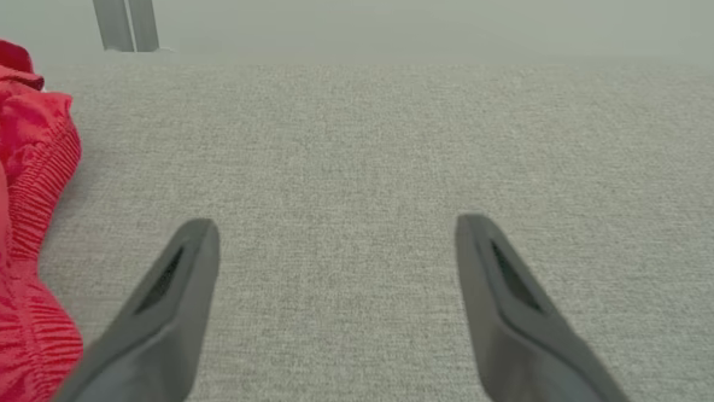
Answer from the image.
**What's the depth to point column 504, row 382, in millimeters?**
Estimated at 85 millimeters.

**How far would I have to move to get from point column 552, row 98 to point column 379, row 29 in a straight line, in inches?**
Around 17.2 inches, point to point.

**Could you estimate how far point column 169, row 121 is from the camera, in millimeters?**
About 343 millimeters.

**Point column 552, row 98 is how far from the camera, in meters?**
I'd estimate 0.402 meters.

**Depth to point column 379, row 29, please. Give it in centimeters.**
It's 79.6 centimeters away.

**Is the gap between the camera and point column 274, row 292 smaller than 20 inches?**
Yes

